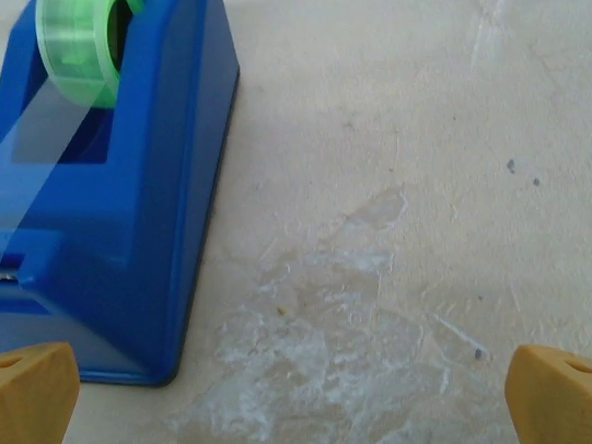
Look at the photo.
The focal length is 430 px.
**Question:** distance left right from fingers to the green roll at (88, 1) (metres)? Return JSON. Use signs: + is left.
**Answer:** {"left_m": 0.058}

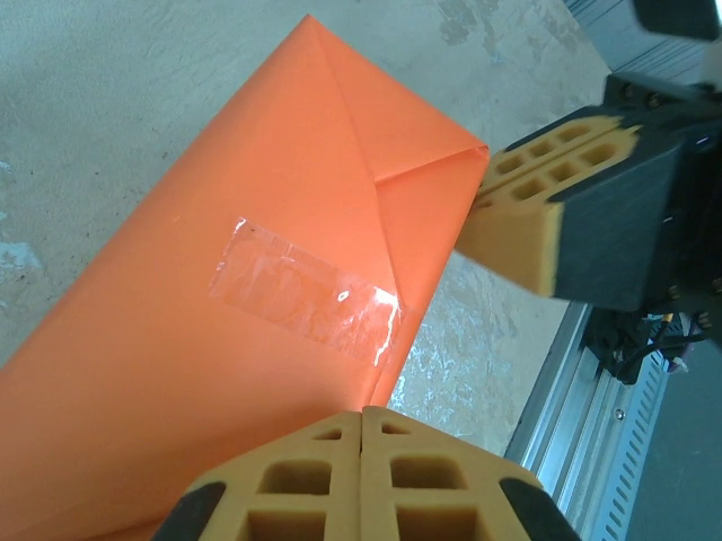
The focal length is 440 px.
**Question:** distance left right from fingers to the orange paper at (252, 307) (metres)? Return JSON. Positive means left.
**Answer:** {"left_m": 0.022}

